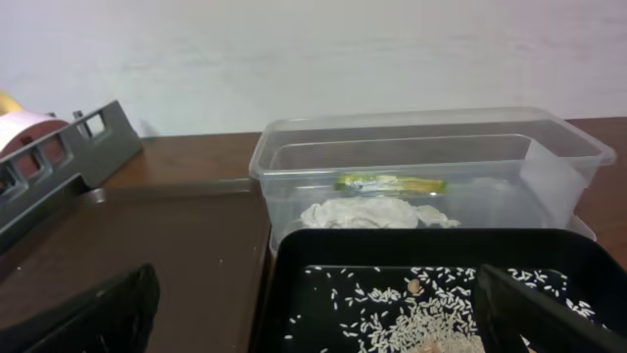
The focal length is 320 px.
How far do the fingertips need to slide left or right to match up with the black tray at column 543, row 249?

Right: 210 millimetres.

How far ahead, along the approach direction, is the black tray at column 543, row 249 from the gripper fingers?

~162 millimetres.

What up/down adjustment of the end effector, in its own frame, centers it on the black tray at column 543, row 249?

Down: 109 millimetres.

